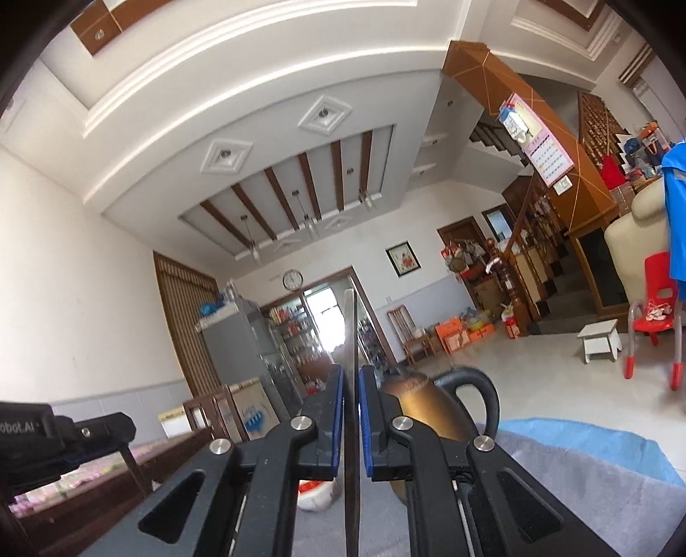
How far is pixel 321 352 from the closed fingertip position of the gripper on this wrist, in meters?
4.520

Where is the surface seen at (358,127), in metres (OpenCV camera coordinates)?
(0.116, -1.789, 2.279)

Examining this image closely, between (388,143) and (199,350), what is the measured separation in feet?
11.035

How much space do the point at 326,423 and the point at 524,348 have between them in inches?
112.92

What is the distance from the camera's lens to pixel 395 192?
13.706ft

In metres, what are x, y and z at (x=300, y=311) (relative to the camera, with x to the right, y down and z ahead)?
(-0.843, 0.172, 4.689)

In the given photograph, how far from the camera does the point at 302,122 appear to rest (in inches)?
75.63

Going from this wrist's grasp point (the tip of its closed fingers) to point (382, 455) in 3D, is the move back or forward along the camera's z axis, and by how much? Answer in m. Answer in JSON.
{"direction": "back", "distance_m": 0.067}

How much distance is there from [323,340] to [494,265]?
3.174 m

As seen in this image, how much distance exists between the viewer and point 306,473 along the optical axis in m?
0.062

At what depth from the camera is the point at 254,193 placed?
276.2 centimetres

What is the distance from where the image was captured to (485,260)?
4723 mm

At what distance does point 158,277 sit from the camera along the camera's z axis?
7.576 feet

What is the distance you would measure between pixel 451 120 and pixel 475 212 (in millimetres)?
2378

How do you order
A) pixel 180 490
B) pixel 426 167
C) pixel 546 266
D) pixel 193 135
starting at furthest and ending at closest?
1. pixel 426 167
2. pixel 546 266
3. pixel 193 135
4. pixel 180 490

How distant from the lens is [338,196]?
367.1 centimetres

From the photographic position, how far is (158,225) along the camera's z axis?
2198 mm

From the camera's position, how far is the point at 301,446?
69 mm

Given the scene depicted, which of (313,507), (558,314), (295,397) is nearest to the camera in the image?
(313,507)

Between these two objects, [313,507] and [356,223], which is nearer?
[313,507]

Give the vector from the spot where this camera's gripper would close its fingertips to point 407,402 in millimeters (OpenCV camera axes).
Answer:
(79, 96, 195)

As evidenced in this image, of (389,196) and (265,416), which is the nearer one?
(265,416)

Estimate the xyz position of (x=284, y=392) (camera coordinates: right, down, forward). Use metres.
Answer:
(-0.735, 1.059, 2.902)

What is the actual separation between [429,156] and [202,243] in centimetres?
376.2

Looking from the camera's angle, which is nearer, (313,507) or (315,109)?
(313,507)

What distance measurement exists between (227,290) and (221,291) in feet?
4.098

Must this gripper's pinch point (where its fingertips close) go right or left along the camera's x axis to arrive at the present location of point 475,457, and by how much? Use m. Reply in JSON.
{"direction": "right", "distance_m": 0.034}
